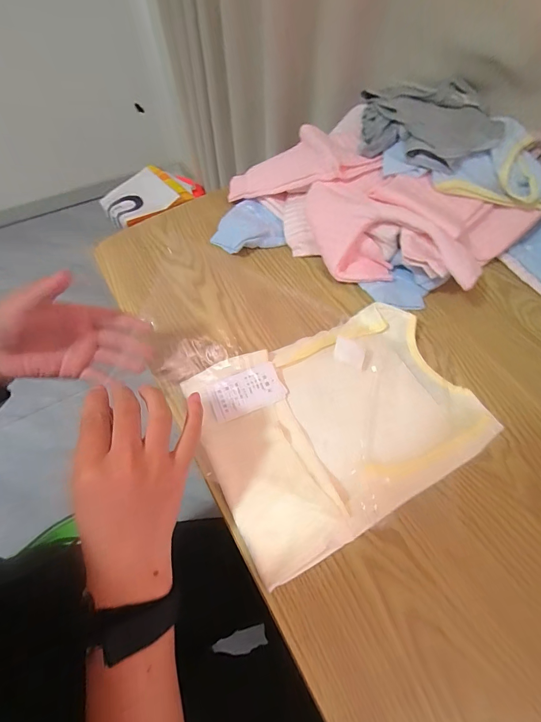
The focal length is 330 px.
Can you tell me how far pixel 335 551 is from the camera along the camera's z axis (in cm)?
30.1

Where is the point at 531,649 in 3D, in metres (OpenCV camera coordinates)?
(0.212, 0.234, 0.266)

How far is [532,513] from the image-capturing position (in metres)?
0.320

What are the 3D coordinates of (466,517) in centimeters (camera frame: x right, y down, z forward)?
(18.9, 15.1, 31.5)

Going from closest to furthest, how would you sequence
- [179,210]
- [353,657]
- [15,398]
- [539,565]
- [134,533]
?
1. [134,533]
2. [353,657]
3. [539,565]
4. [179,210]
5. [15,398]

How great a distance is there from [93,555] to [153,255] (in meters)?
0.409

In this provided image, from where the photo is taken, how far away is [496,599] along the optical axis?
282mm

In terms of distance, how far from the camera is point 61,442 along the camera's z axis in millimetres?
1124

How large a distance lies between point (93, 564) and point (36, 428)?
1.161 m

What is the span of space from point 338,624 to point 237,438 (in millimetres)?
183

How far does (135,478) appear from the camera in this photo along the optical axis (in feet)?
0.756

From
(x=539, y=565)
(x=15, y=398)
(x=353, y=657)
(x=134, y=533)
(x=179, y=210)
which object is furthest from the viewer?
(x=15, y=398)

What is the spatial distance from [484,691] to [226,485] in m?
0.258

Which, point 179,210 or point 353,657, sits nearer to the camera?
point 353,657

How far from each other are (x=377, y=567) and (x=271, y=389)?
0.647ft

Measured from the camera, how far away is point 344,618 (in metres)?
0.282

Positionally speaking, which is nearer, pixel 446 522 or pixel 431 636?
pixel 431 636

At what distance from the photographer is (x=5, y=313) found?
0.971ft

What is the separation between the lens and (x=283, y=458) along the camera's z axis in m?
0.335

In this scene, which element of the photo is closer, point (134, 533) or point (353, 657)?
point (134, 533)

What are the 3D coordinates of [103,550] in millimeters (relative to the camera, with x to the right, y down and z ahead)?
(-114, 129, 224)

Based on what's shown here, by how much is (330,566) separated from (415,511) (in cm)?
9.7

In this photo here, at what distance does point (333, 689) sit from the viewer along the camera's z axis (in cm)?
25.9
